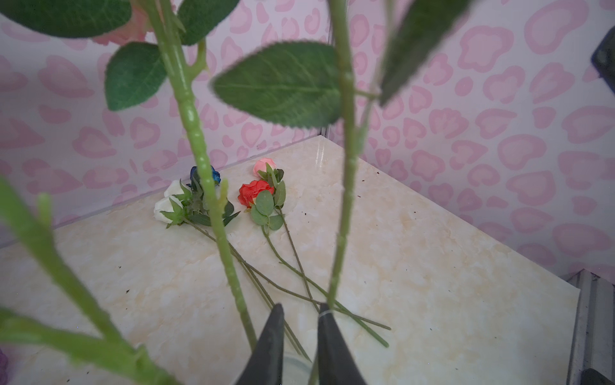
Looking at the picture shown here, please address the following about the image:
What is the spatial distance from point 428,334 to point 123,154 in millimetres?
656

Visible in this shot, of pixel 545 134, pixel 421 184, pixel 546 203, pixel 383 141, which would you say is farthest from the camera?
pixel 383 141

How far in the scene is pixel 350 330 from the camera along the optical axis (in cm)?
32.3

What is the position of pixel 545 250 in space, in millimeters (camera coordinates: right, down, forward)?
(541, 120, 472)

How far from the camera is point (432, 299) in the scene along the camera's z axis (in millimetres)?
367

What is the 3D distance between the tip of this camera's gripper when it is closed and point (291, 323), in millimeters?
267

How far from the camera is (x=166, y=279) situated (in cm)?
36.3

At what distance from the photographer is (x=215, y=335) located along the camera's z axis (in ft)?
1.010

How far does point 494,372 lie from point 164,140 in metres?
0.714

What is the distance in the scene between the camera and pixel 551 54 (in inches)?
14.89

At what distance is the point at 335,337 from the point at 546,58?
0.595 metres

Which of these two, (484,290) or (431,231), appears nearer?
(484,290)

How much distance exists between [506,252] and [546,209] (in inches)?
4.67

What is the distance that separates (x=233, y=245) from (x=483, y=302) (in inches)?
17.90

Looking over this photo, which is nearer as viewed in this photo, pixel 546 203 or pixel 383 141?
pixel 546 203

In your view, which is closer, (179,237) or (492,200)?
(179,237)

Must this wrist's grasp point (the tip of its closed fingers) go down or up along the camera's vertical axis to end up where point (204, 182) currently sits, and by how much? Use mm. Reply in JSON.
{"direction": "up", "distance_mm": 55}

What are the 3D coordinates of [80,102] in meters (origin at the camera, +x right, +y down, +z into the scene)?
(-0.397, -0.152, 0.389)

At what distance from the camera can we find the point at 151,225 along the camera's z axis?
444 mm

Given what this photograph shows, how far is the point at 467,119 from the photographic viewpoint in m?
0.499

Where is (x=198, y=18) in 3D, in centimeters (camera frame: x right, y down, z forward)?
(-3.7, -6.0, 8.0)

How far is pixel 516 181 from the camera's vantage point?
471 millimetres

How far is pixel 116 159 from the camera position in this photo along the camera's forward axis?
0.464 m

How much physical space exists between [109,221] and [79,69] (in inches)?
10.43

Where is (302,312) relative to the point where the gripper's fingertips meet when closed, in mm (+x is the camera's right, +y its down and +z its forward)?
(5, 125, 243)

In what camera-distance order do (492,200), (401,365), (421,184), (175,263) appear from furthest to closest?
(421,184), (492,200), (175,263), (401,365)

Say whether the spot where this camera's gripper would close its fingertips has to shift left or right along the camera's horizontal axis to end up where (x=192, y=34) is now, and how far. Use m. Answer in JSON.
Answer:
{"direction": "left", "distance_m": 0.040}
